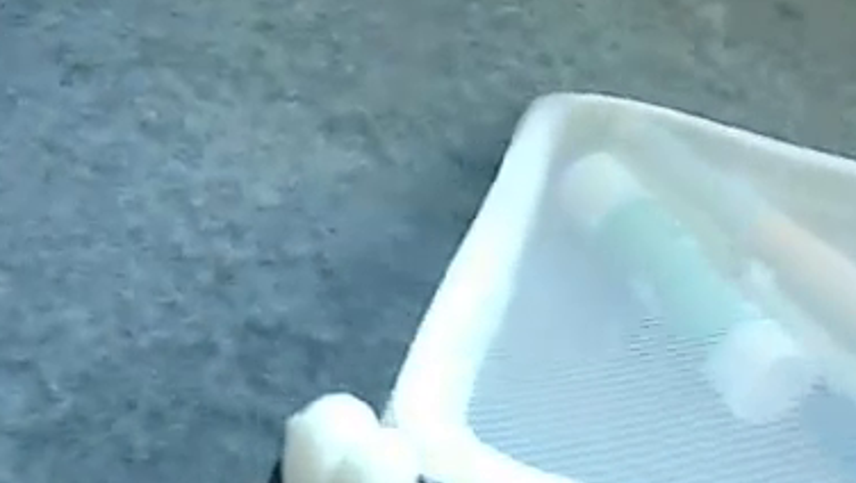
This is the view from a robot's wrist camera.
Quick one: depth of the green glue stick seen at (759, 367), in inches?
Around 10.1 inches.

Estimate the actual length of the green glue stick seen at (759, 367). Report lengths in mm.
It comes to about 89 millimeters.

